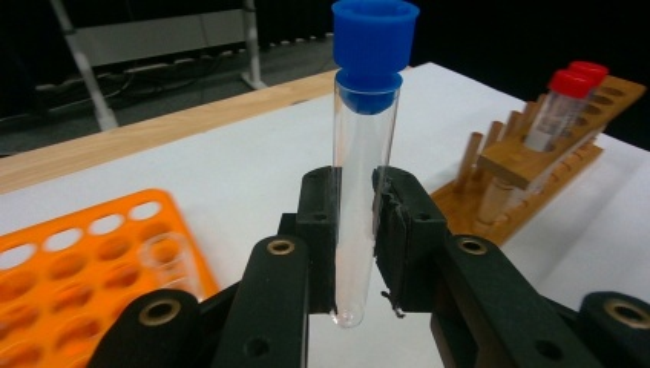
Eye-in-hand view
Please verify whether the lens is less than 110 mm from the blue cap at pixel x=374, y=40.
Answer:
yes
Tell me which of pixel x=394, y=266 and pixel x=242, y=91 sits nearer to the lens.
Answer:
pixel x=394, y=266
Depth of pixel x=105, y=43 minus depth of pixel x=433, y=273? Report lengths in mm.
Answer:
1269
what is distance of pixel x=459, y=181 to the camera
Report lengths in mm.
Answer:
283
Is it the case that pixel x=423, y=154 lies farther from the camera than pixel x=37, y=135?
Answer:
no
